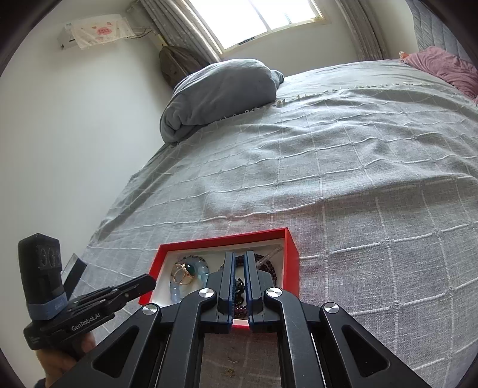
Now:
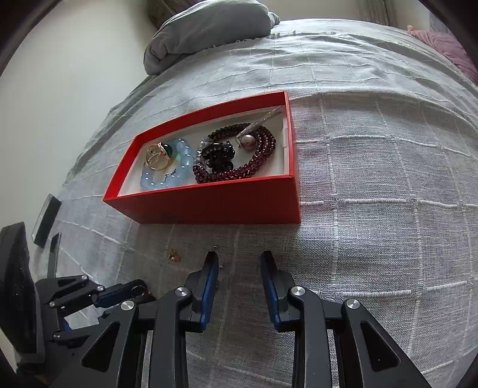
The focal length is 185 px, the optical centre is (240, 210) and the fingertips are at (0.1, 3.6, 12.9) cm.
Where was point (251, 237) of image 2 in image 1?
[259, 344]
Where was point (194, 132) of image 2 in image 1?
[211, 252]
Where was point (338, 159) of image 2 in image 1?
[334, 275]
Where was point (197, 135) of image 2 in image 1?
[213, 256]
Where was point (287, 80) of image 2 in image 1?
[294, 175]
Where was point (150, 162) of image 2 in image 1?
[176, 278]
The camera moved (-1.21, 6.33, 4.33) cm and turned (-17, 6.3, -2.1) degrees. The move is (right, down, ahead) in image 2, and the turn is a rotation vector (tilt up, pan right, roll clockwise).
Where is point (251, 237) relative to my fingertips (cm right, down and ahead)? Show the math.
In image 1: (259, 344)
Lens distortion: too large to triangulate
Depth ≈ 13.7 cm
Right of the camera = (x - centre x) · depth / focal length = (251 - 240) · 13.7 / 185 = 0.8 cm
Down from the camera = (y - centre y) · depth / focal length = (237 - 210) · 13.7 / 185 = 2.0 cm
From the fingertips = (right, down, depth) - fingertips = (0.8, 2.0, 13.7) - (0.1, 3.6, 12.9) = (0.7, -1.6, 0.8) cm
Between the fingers? maybe
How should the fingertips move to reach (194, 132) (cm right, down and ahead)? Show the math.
In image 1: (211, 252)
Lens distortion: too large to triangulate
Depth ≈ 16.1 cm
Right of the camera ≈ -4.4 cm
Down from the camera ≈ -7.4 cm
From the fingertips = (right, down, depth) - fingertips = (-4.4, -7.4, 16.1) - (0.1, 3.6, 12.9) = (-4.5, -11.0, 3.2) cm
Between the fingers? no
